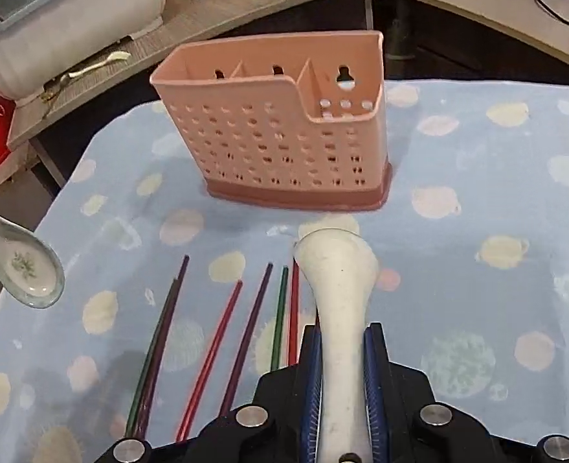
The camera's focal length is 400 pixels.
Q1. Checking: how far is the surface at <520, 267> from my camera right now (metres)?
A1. 0.276 metres.

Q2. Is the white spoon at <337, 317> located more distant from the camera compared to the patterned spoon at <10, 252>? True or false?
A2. False.

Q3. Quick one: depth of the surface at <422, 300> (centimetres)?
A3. 28.8 centimetres.

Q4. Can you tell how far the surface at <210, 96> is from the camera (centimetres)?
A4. 29.7 centimetres.

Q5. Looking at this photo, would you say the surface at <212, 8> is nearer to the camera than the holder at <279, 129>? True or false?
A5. False.

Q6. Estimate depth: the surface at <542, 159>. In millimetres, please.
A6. 332 millimetres.

